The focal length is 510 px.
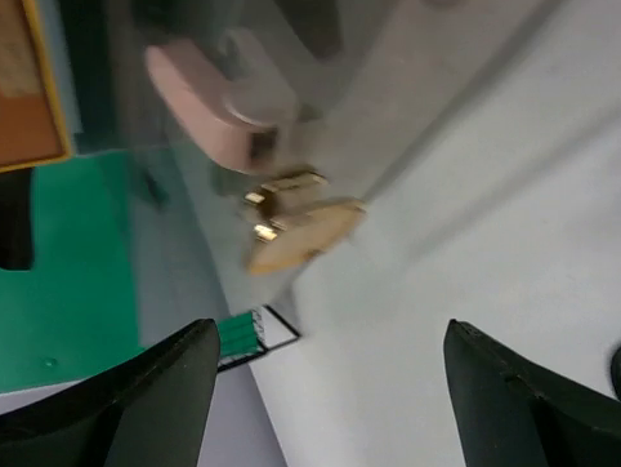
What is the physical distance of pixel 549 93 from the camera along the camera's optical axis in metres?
0.195

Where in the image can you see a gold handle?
(302, 223)

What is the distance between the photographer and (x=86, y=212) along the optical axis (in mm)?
512

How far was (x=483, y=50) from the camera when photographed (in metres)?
0.219

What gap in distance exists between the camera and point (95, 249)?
50.6 centimetres

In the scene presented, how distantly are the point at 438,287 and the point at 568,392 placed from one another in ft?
0.681

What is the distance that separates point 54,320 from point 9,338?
0.146ft

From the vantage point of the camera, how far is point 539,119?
7.94 inches

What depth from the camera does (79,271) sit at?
50.2 cm

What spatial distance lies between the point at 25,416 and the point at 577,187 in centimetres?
19.2

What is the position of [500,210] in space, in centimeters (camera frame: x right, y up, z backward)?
(8.8, 1.0, -23.2)

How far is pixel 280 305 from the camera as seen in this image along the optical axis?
568 millimetres

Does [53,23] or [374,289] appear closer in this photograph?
[53,23]

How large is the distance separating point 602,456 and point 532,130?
0.172m

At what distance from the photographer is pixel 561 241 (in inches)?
8.12

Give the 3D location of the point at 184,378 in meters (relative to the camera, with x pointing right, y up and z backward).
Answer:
(-0.029, -0.034, -0.117)

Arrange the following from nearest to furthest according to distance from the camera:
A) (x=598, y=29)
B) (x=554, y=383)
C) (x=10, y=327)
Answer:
(x=554, y=383), (x=598, y=29), (x=10, y=327)
